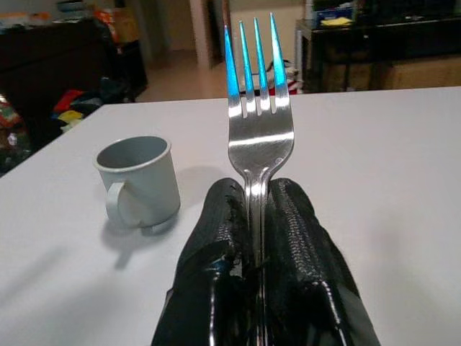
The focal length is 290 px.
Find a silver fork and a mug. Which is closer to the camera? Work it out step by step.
Silver fork: pixel (261, 138), depth ~ 11.5 cm
Mug: pixel (142, 194), depth ~ 30.0 cm
Comparison: 11.5 < 30.0
Closer to the camera: silver fork
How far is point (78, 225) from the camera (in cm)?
35.0
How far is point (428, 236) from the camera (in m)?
0.286
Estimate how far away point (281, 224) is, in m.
0.070
